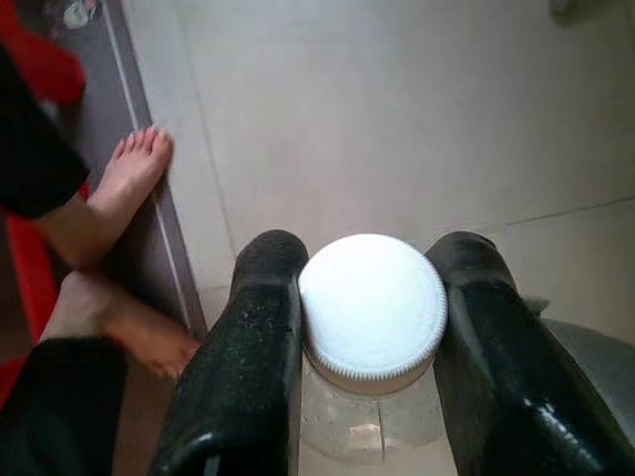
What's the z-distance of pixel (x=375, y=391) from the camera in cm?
7.6

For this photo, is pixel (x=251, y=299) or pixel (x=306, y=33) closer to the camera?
pixel (x=251, y=299)

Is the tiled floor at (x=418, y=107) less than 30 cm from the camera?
nope

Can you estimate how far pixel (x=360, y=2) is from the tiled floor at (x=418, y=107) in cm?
17.5

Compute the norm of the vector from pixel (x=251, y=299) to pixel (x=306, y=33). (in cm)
67.0

